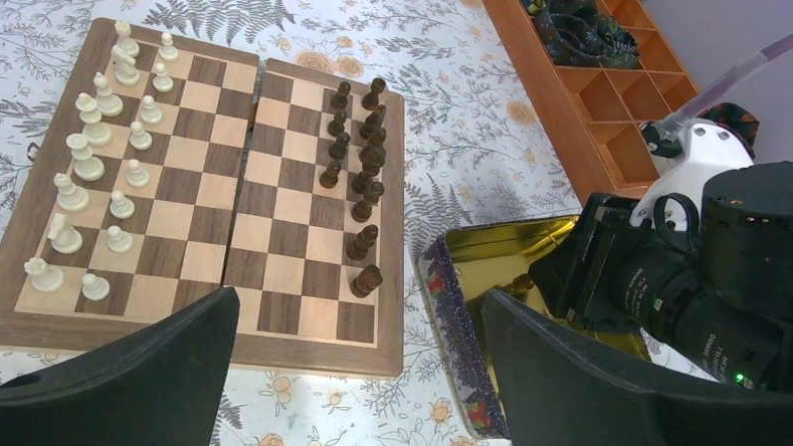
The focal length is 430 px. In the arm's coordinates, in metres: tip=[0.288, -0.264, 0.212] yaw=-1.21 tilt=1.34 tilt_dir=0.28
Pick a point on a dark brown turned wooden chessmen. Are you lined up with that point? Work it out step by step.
Dark brown turned wooden chessmen: at (368, 280)
Going straight down, the gripper lands at: (281, 384)
Gap right in the picture: about 0.051 m
Gap up in the picture: about 0.070 m
Picture right, in the arm's axes = (cos(yaw), sin(yaw)) = (cos(-1.21), sin(-1.21)) = (0.353, -0.936)
Picture up, in the arm's axes = (-sin(yaw), cos(yaw)) = (0.936, 0.353)
Move = gap right * picture right + gap up * picture up = 0.051 * (0.353, -0.936) + 0.070 * (0.936, 0.353) = (0.084, -0.023) m
New position = tip + move = (0.288, -0.264) + (0.084, -0.023) = (0.372, -0.287) m
Length of the move = sqrt(0.084^2 + (-0.023)^2) = 0.087 m
Lined up (within 0.02 m)? 0.087 >= 0.02, so no
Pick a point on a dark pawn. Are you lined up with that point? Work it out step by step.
Dark pawn: at (377, 85)
Going straight down, the gripper lands at: (281, 384)
Gap right in the picture: about 0.058 m
Gap up in the picture: about 0.265 m
Picture right, in the arm's axes = (cos(yaw), sin(yaw)) = (cos(-1.21), sin(-1.21)) = (0.353, -0.936)
Picture up, in the arm's axes = (-sin(yaw), cos(yaw)) = (0.936, 0.353)
Move = gap right * picture right + gap up * picture up = 0.058 * (0.353, -0.936) + 0.265 * (0.936, 0.353) = (0.269, 0.039) m
New position = tip + move = (0.288, -0.264) + (0.269, 0.039) = (0.557, -0.225) m
Length of the move = sqrt(0.269^2 + 0.039^2) = 0.272 m
Lined up (within 0.02 m)? 0.272 >= 0.02, so no
